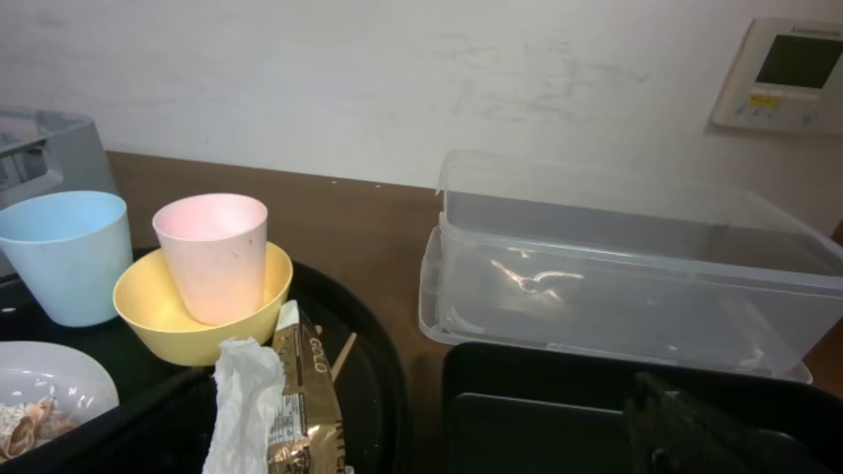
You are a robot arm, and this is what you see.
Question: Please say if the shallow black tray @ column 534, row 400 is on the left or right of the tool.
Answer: right

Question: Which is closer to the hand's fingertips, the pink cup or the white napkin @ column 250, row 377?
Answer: the white napkin

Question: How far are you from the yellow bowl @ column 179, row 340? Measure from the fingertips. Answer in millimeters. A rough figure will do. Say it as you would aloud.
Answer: two hundred twenty-eight millimetres

